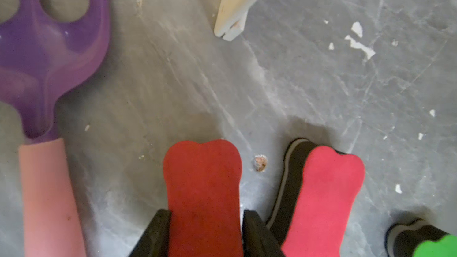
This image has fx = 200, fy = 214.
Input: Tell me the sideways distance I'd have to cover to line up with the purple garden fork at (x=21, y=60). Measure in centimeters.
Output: 8.6 left
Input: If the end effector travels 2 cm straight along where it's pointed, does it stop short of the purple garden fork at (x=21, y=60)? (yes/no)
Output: yes
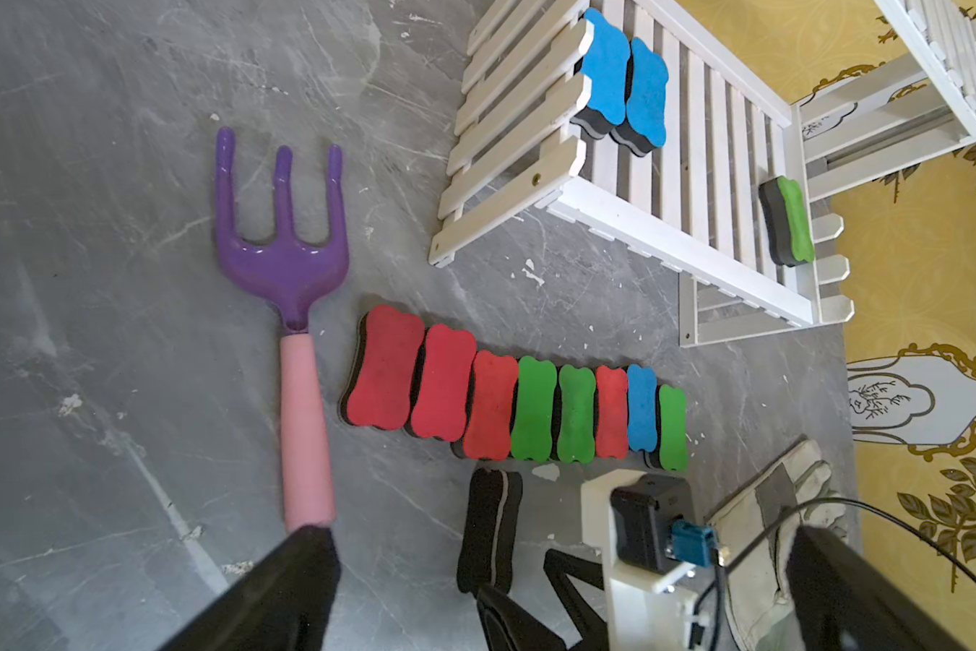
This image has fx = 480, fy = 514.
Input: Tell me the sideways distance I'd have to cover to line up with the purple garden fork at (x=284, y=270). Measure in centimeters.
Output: 16.4 left
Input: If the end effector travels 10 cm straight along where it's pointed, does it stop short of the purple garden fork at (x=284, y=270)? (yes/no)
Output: yes
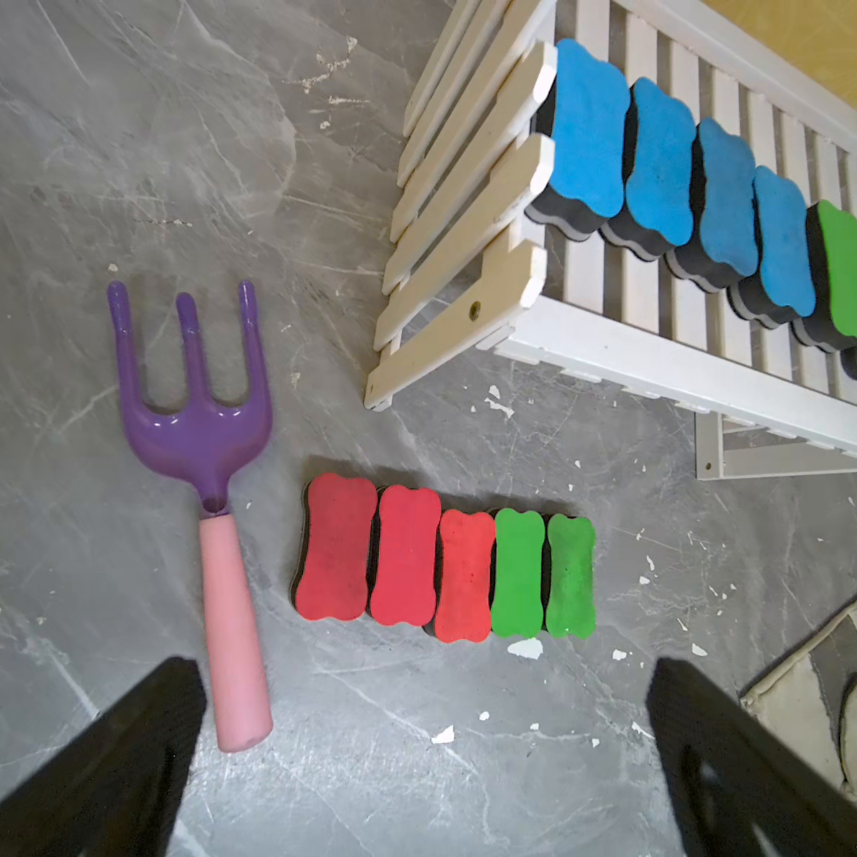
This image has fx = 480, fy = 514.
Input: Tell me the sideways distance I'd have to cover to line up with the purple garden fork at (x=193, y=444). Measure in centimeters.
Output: 11.6 left
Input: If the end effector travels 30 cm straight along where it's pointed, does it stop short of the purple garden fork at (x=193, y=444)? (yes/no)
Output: no
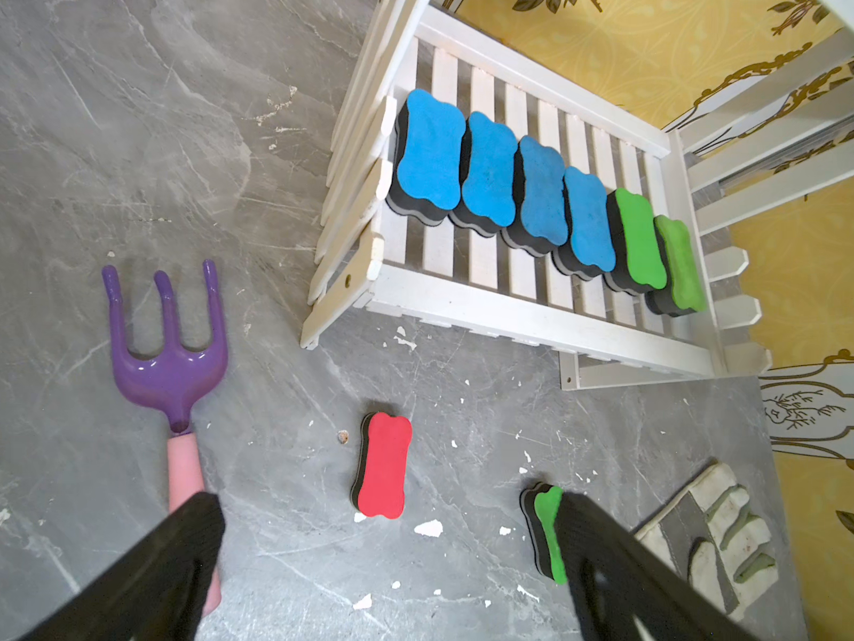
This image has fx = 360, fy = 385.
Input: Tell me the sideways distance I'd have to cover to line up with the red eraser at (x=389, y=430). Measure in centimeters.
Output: 0.6 right
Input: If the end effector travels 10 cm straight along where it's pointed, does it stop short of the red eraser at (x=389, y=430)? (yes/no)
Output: yes
